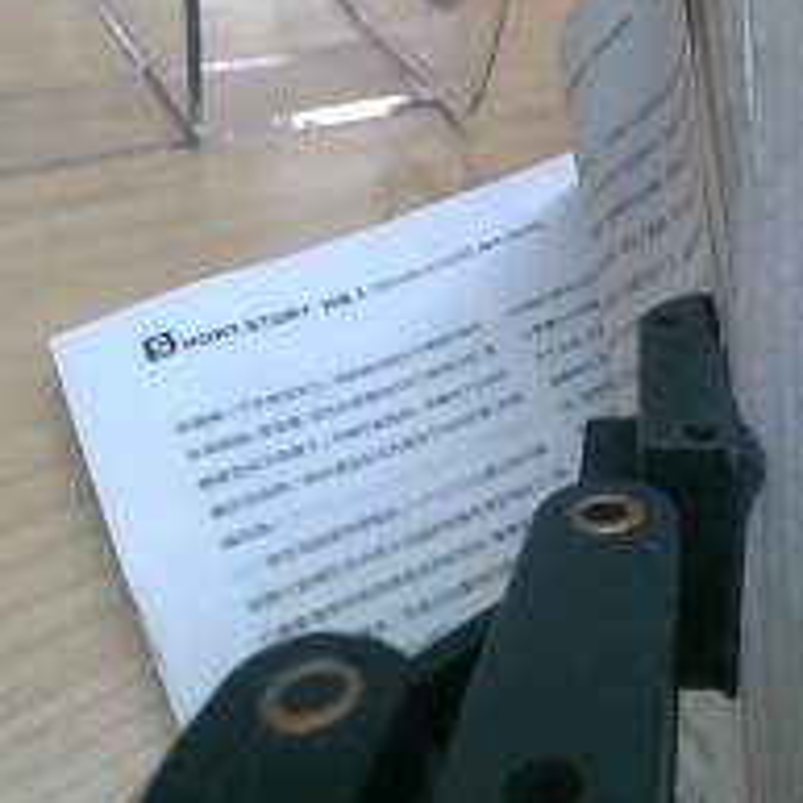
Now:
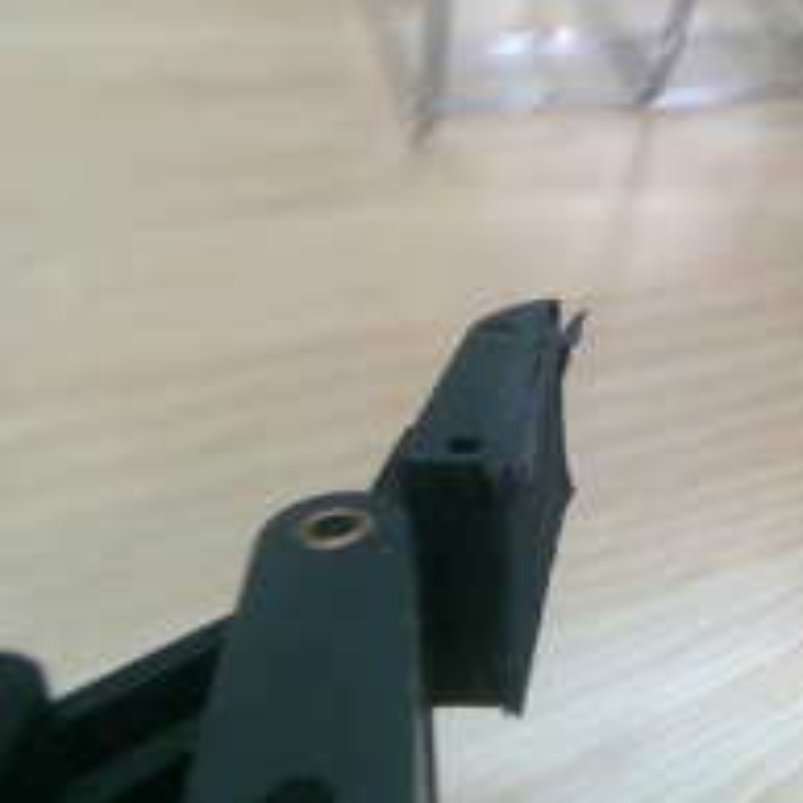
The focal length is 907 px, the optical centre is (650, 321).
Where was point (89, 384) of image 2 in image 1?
out of view
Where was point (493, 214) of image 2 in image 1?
out of view
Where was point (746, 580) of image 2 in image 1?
out of view
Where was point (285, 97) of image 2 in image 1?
out of view
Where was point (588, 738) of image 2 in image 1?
out of view
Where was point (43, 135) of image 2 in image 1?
out of view
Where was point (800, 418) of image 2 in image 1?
out of view
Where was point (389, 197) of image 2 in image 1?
out of view
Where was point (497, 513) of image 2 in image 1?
on the gripper
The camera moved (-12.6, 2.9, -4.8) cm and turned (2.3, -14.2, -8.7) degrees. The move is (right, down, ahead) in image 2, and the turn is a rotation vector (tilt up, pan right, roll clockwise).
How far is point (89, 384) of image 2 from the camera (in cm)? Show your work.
Match in image 1: out of view, so can't triangulate
Depth by eye ≈ 18.6 cm
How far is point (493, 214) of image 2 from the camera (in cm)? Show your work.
Match in image 1: out of view, so can't triangulate
Depth by eye ≈ 24.8 cm
